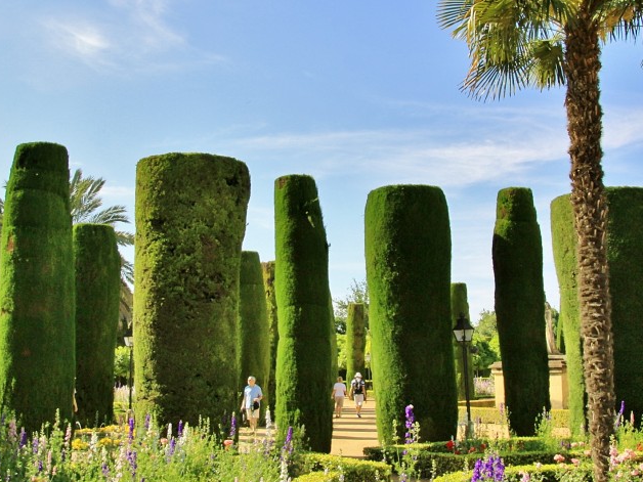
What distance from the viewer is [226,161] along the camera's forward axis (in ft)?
37.6

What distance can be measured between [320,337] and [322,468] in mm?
3862

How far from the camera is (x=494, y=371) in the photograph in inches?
939

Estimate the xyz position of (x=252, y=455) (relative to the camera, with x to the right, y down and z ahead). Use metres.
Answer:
(-0.70, 2.19, 8.29)

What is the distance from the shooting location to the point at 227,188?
11329 mm

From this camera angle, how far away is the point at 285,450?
755cm

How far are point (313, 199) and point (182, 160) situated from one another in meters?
4.30

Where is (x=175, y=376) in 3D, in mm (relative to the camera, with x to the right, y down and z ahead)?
(-1897, 1753, 10531)

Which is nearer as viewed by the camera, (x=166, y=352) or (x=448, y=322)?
(x=166, y=352)

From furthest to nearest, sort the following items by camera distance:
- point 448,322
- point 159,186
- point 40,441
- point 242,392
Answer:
point 242,392 > point 448,322 > point 159,186 > point 40,441

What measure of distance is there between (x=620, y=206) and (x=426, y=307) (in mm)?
4003

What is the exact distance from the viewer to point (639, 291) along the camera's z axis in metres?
14.1

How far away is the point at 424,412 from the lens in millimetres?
13573

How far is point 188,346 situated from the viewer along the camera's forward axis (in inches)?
418

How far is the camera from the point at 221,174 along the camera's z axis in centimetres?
1131

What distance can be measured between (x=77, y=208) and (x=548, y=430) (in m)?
29.7

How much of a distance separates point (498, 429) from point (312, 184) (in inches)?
357

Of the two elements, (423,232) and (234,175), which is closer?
(234,175)

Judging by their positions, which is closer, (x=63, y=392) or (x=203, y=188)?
(x=203, y=188)

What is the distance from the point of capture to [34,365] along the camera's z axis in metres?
14.1

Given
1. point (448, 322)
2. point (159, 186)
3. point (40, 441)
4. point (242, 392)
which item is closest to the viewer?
point (40, 441)

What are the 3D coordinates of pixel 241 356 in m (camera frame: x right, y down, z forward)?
(-1.99, 2.85, 20.03)

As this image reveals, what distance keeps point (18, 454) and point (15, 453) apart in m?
0.31
